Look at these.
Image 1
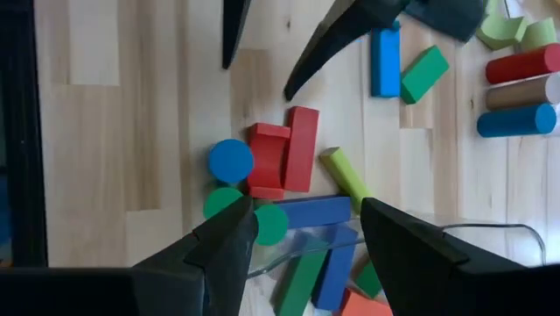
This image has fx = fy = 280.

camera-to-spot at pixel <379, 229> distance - 9.1cm
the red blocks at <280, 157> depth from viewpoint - 24.4cm
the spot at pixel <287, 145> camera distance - 25.0cm
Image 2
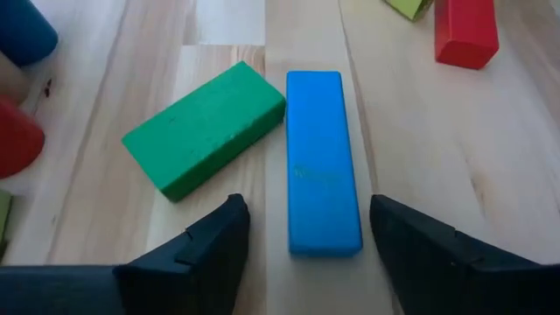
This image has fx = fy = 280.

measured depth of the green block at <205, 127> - 10.1cm
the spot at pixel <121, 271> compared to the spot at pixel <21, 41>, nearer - the spot at pixel <121, 271>
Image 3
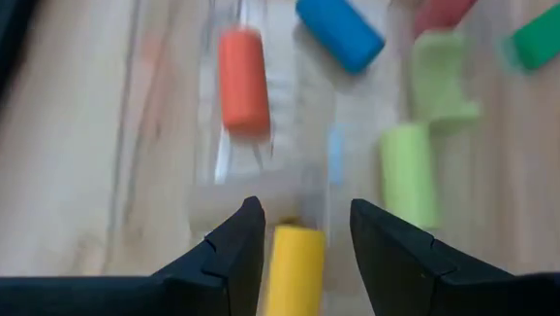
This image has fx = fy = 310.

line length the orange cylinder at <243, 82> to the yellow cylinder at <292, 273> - 11.3cm
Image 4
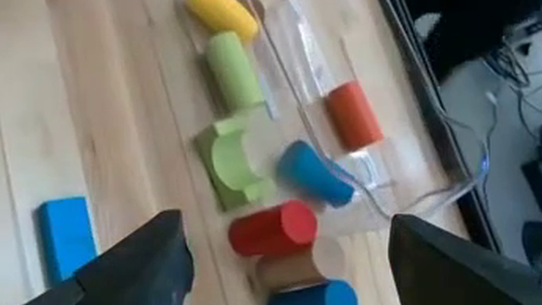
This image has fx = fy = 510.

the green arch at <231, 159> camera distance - 37.2cm
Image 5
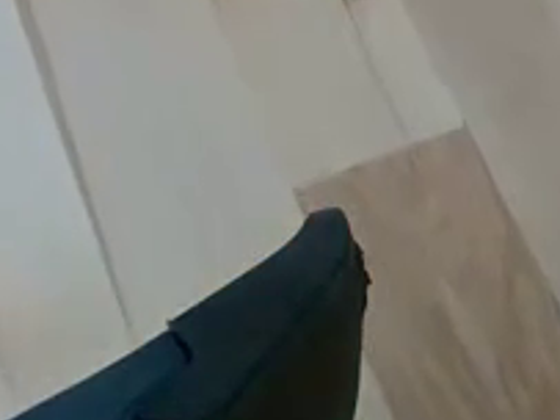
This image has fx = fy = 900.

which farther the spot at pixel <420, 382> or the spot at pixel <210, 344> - the spot at pixel <420, 382>
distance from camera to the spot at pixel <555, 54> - 22.8cm
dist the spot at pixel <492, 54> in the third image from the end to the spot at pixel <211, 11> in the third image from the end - 21.1cm
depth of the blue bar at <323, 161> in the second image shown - 9.7cm
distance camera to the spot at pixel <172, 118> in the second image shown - 10.1cm
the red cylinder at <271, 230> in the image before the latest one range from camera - 33.5cm
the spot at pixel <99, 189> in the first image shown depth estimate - 21.9cm
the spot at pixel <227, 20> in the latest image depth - 23.0cm
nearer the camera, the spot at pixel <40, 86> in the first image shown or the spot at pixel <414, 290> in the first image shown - the spot at pixel <414, 290> in the first image shown
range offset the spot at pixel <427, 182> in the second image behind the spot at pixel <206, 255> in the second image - 4.8cm
